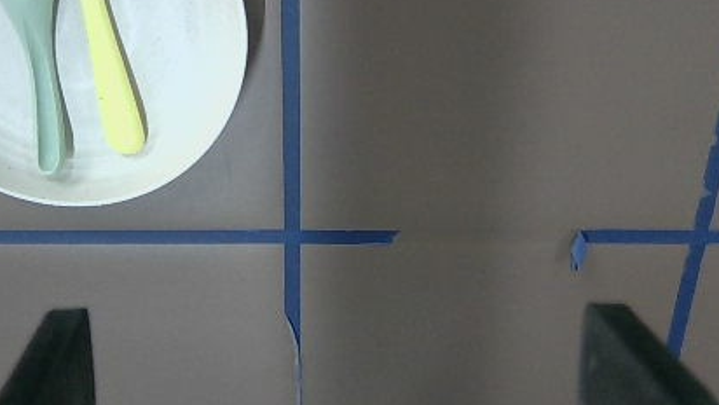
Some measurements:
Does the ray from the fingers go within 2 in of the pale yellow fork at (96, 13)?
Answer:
no
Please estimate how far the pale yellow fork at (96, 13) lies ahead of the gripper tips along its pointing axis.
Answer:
about 28.1 cm
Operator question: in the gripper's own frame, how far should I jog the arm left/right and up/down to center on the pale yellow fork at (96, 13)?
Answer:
11.2 cm to the left; 4.0 cm up
